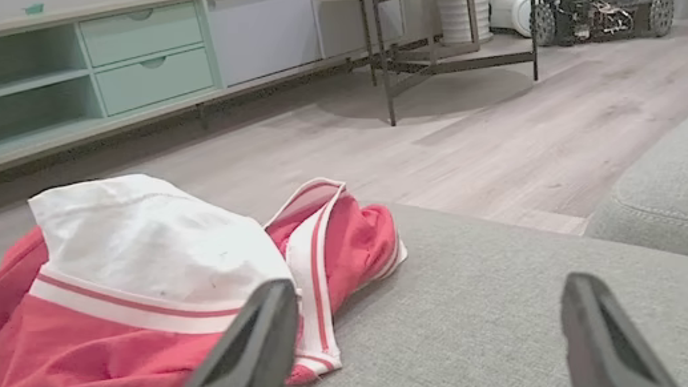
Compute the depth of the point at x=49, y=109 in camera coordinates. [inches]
Measured from the camera, the point at x=49, y=109 is 89.6 inches away.
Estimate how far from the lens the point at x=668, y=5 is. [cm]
Along the camera's viewing axis, the point at x=668, y=5 is 304.9 centimeters out.
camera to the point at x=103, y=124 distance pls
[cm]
The point at x=103, y=124 is at a depth of 212.4 centimeters.
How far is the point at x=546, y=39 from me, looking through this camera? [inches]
From the viewpoint of this photo, the point at x=546, y=39 is 125.8 inches away.
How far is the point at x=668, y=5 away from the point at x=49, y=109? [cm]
The Euclidean distance from the point at x=668, y=5 to the point at x=49, y=109 measures 269.0 centimeters.
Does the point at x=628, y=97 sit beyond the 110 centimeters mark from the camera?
yes
